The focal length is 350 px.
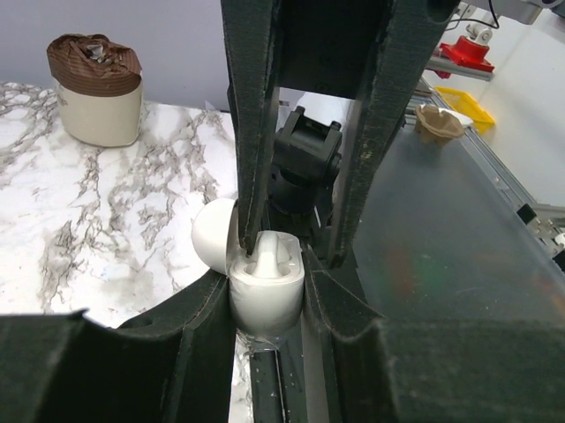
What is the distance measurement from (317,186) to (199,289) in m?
0.344

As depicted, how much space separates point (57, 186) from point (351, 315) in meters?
0.479

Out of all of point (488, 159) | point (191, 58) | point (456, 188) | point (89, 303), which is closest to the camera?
point (89, 303)

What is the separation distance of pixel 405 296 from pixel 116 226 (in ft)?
1.247

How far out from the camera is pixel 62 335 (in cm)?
3.3

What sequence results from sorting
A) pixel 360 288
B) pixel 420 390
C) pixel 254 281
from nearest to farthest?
pixel 420 390 < pixel 254 281 < pixel 360 288

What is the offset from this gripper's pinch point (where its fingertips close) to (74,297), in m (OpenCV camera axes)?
(-0.209, 0.065, 0.202)

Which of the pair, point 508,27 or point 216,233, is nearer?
point 216,233

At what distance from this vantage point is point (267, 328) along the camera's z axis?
0.102m

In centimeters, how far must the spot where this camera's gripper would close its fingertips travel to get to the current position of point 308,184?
31.4

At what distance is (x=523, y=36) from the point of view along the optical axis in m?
2.410

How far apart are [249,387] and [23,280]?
25.4 cm

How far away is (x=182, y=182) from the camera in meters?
0.502

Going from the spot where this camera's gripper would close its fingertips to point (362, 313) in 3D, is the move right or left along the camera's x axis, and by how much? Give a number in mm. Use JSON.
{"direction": "right", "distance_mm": 25}

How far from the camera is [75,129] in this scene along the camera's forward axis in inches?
19.31

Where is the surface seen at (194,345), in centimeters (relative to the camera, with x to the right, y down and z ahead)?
(-1.7, 2.5, 6.7)

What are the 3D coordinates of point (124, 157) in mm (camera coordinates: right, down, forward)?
(-238, -87, 510)

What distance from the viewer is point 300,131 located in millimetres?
409

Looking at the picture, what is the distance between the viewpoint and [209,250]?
106 mm

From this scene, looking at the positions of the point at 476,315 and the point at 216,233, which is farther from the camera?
the point at 476,315

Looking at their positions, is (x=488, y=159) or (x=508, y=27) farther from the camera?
(x=508, y=27)

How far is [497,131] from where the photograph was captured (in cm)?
257.4

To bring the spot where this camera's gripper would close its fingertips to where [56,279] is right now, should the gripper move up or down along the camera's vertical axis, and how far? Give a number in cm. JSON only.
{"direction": "down", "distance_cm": 4.9}

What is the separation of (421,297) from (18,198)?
527 millimetres

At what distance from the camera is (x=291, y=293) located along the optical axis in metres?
0.101

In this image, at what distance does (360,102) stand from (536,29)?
9.981 feet

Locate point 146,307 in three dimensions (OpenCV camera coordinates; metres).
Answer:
(-0.146, 0.097, 0.363)
